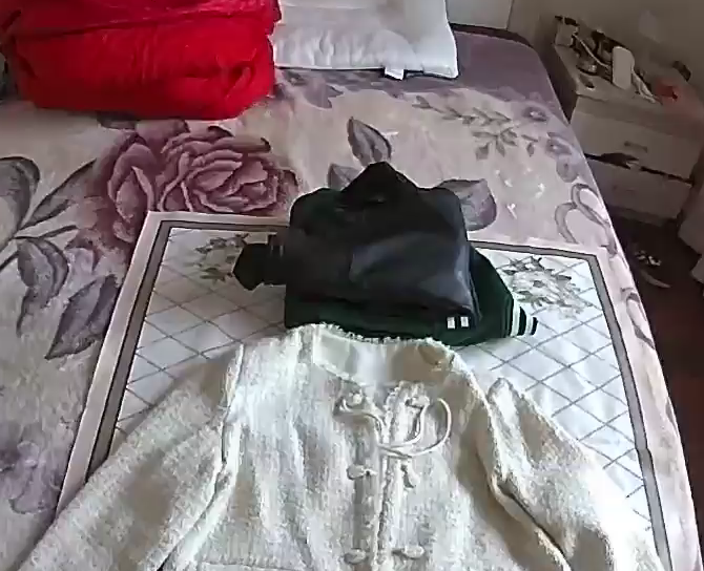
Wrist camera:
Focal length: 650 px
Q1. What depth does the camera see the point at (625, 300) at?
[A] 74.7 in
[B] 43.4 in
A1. B

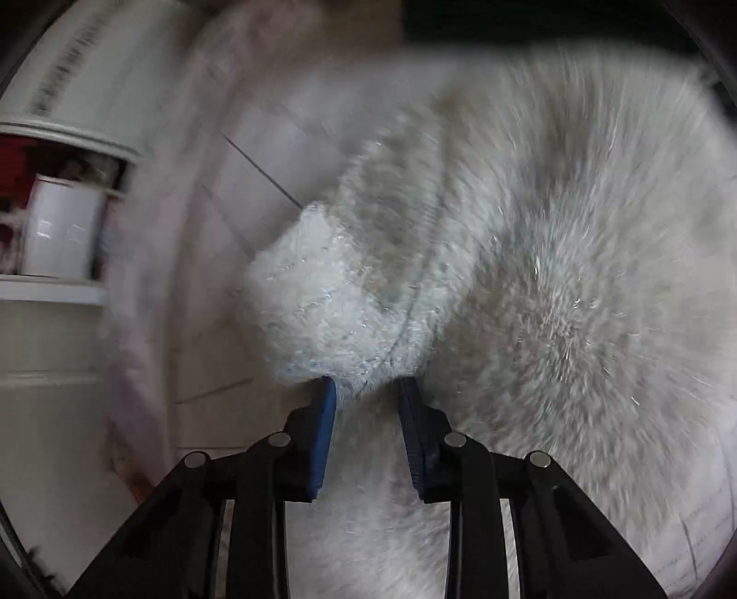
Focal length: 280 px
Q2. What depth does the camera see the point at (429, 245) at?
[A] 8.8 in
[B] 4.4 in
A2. B

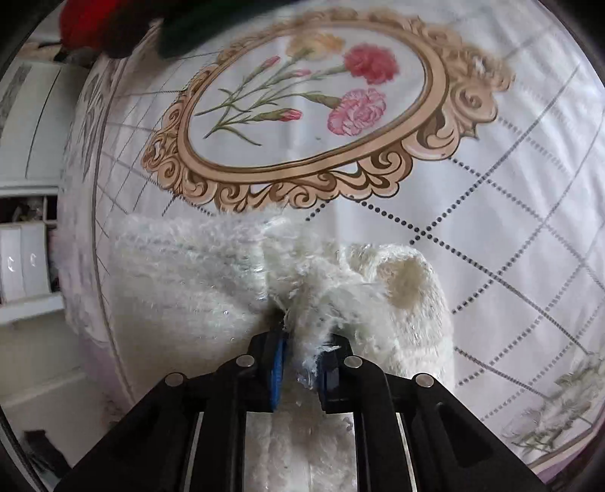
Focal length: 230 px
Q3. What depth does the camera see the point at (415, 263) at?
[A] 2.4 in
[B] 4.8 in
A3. B

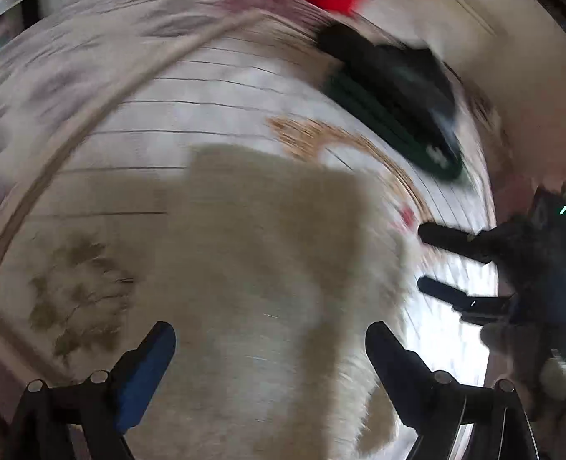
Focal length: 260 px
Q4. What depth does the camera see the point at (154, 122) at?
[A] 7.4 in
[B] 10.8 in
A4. B

